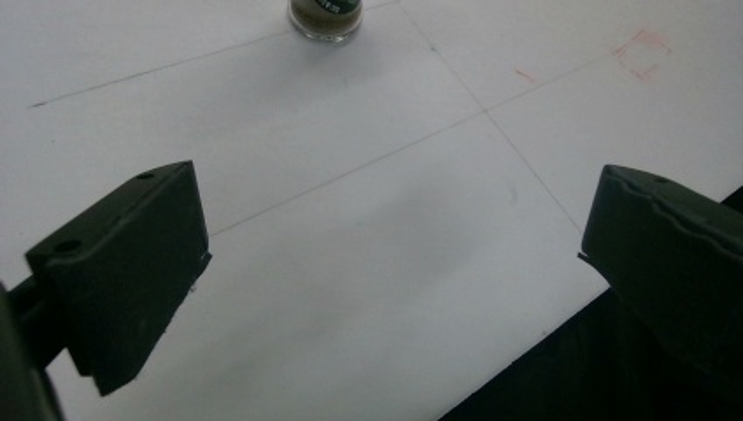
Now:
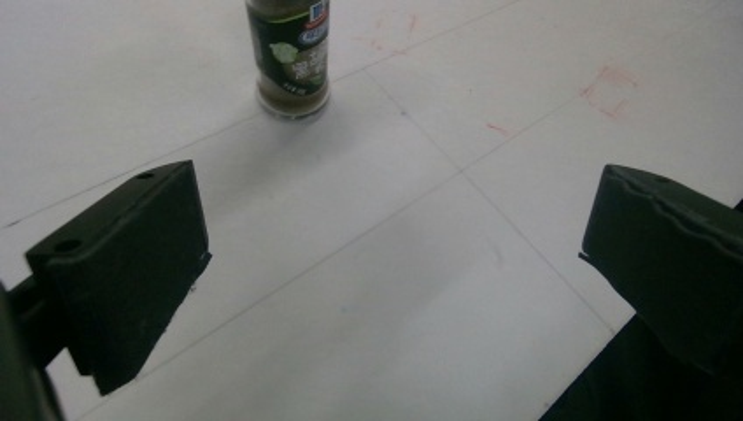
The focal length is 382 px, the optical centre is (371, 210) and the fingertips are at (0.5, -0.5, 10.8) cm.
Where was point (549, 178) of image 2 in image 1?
[571, 129]
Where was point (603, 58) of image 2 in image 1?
[641, 21]
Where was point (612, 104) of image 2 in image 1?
[643, 67]
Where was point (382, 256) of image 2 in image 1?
[400, 180]
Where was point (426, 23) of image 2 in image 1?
out of view
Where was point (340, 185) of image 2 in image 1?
[364, 108]
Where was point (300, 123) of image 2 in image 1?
[329, 45]
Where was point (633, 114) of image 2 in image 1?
[663, 80]
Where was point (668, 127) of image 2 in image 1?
[696, 96]
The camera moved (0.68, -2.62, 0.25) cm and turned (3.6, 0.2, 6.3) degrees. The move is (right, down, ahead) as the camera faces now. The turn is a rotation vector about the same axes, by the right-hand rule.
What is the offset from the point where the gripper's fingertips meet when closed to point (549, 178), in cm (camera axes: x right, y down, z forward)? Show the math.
Same point in image 1: (571, 129)
Lens distortion: small
Corrected for the turn = (571, 129) rotated by (-3.6, -0.2, -6.3) degrees = (558, 133)
Disparity in y = 133 − 178 = -45 px
Pixels from centre = 133 − 210 = -77 px
Depth = (focal length × move down − pixels from centre × move ahead) ÷ disparity = (382 × (-2.62) − (-77) × 0.25) ÷ (-45) = (-1000.84 − (-19.25)) ÷ (-45) = -981.59 ÷ (-45) = 21.8 cm
Right of the camera = (x − centre x) × depth ÷ focal length = (549 − 371) × 21.8 ÷ 382 = 10.2 cm
Down from the camera = (y − centre y) × depth ÷ focal length = (178 − 210) × 21.8 ÷ 382 = -1.8 cm
Offset = (right, down, depth) − fingertips = (10.2, -1.8, 21.8) − (0.5, -0.5, 10.8) = (9.7, -1.3, 11.0) cm
Is that point where the fingertips would close? no
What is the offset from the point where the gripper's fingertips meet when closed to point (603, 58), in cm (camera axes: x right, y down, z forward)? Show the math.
Same point in image 1: (641, 21)
Lens distortion: small
Corrected for the turn = (641, 21) rotated by (-3.6, -0.2, -6.3) degrees = (611, 23)
Disparity in y = 23 − 58 = -35 px
Pixels from centre = 23 − 210 = -187 px
Depth = (focal length × move down − pixels from centre × move ahead) ÷ disparity = (382 × (-2.62) − (-187) × 0.25) ÷ (-35) = (-1000.84 − (-46.75)) ÷ (-35) = -954.09 ÷ (-35) = 27.3 cm
Right of the camera ≈ 16.8 cm
Down from the camera ≈ -11.0 cm
Offset = (right, down, depth) − fingertips = (16.8, -11.0, 27.3) − (0.5, -0.5, 10.8) = (16.3, -10.5, 16.5) cm
Is that point where the fingertips would close? no
